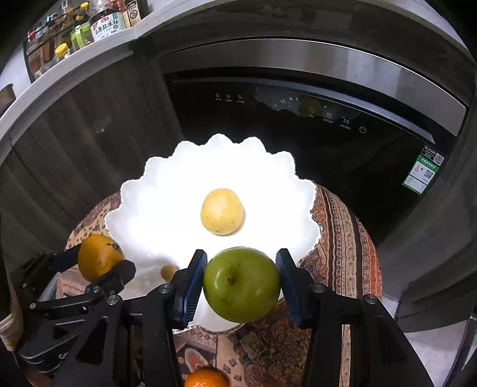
How broad is the yellow lemon-like fruit at pixel 222,210?
A. 1 inch
B. 2 inches
-> B
Compare the depth of the yellow lemon-like fruit at pixel 222,210 and the green apple; which is closer to the camera?
A. the yellow lemon-like fruit
B. the green apple
-> B
